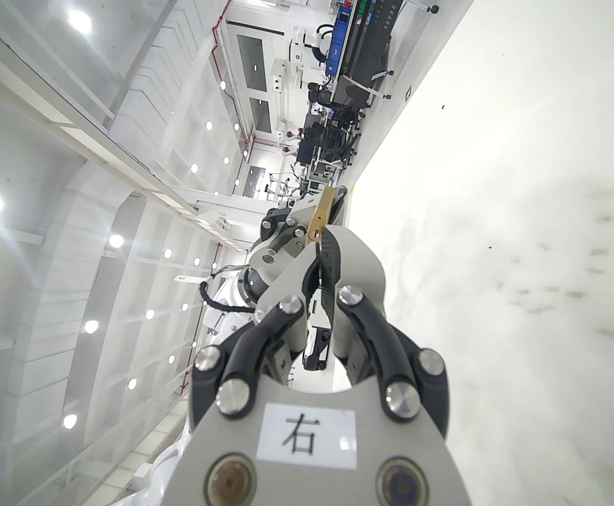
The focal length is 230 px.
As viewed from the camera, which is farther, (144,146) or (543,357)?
(144,146)

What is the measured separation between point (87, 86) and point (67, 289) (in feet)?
8.880

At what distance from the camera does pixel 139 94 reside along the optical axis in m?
3.239

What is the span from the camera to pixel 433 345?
22.1 centimetres

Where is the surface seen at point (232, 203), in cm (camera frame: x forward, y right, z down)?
(515.7, -170.7, -78.8)

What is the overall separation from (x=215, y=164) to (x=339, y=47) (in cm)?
441.8

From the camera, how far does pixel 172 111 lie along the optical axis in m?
3.983

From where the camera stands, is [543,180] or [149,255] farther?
[149,255]

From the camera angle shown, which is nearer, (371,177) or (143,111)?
(371,177)

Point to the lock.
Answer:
(321,215)

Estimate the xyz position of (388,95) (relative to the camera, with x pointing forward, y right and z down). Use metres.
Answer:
(2.901, 1.014, -1.830)

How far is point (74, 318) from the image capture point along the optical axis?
290.5 centimetres

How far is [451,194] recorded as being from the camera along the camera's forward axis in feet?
0.756

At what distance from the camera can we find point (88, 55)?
2.647 m

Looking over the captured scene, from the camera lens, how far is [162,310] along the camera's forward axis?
479.6 cm

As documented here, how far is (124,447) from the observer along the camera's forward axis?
3797 mm

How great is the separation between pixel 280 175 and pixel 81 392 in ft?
19.651

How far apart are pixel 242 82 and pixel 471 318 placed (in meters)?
7.395
